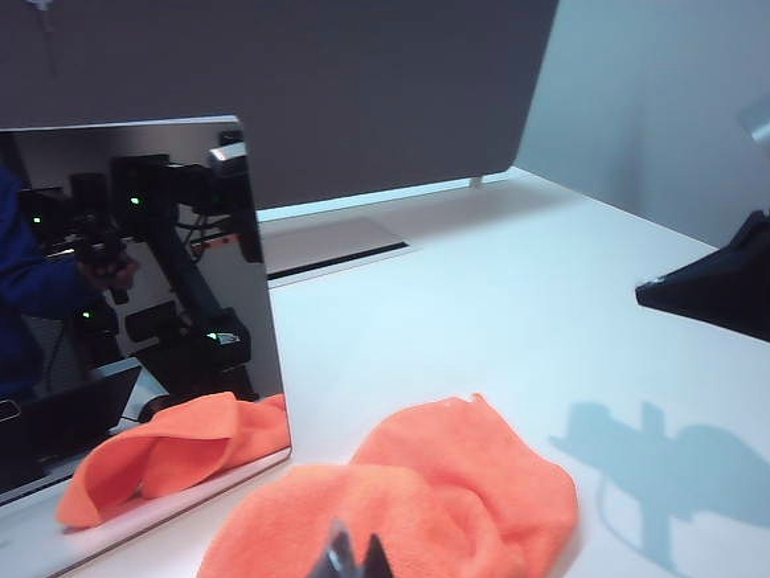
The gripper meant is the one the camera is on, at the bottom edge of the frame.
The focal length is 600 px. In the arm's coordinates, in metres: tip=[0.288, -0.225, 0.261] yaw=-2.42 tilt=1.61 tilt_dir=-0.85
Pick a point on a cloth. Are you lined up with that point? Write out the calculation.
Cloth: at (429, 517)
Spot straight below the gripper: below the image
Gap right in the image: about 0.038 m
Gap up in the image: about 0.182 m
Image right, in the arm's axes = (cos(yaw), sin(yaw)) = (cos(-2.42), sin(-2.42)) = (-0.751, -0.661)
Image up, in the arm's axes = (-sin(yaw), cos(yaw)) = (0.661, -0.751)
Move = gap right * image right + gap up * image up = 0.038 * (-0.751, -0.661) + 0.182 * (0.661, -0.751) = (0.092, -0.162) m
Goal = tip + move = (0.288, -0.225) + (0.092, -0.162) = (0.380, -0.387) m
Distance to move = sqrt(0.092^2 + (-0.162)^2) = 0.186 m
Lined up (within 0.02 m)? 0.186 >= 0.02, so no
